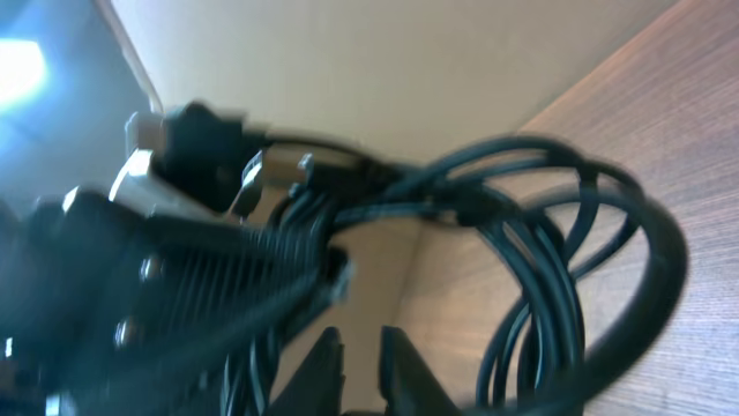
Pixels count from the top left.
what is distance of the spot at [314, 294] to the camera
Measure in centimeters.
Around 9.9 centimeters.
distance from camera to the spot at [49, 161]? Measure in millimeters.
I'd estimate 2139 millimeters.
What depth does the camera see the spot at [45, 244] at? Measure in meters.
Close to 0.116 meters.
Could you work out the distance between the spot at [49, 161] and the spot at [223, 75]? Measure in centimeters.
Roughly 204.2 centimeters.
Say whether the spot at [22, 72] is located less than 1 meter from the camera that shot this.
No.
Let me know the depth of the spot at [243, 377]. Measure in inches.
Depth: 4.3 inches.
